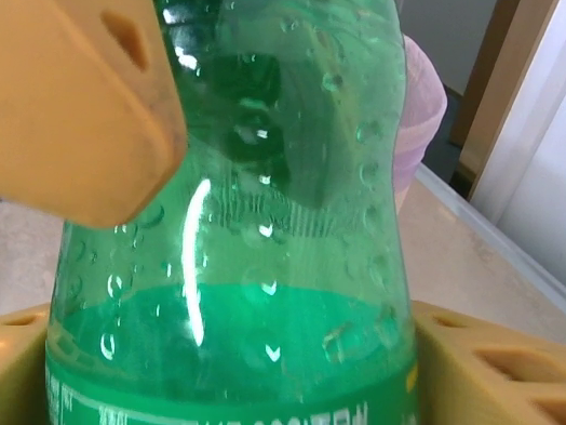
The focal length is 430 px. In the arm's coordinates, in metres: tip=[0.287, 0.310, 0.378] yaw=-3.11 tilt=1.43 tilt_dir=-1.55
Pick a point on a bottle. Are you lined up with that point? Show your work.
Bottle: at (246, 235)
Going straight down, the gripper lands at: (236, 320)
Gap right in the image ≈ 0.001 m
Gap up in the image ≈ -0.011 m (as if seen from straight overhead; perspective puts the point's pixel above the landing spot)
Image right, in the arm's axes = (cos(yaw), sin(yaw)) = (cos(-3.11), sin(-3.11)) = (-1.000, -0.032)
Image up, in the arm's axes = (-sin(yaw), cos(yaw)) = (0.032, -1.000)
Move = gap right × image right + gap up × image up = 0.001 × (-1.000, -0.032) + (-0.011) × (0.032, -1.000) = (-0.001, 0.011) m
Target = tip + move = (0.287, 0.310) + (-0.001, 0.011) = (0.286, 0.321) m
Distance to move = √((-0.001)² + 0.011²) = 0.011 m
Lined up (within 0.02 m)? 0.011 < 0.02, so yes
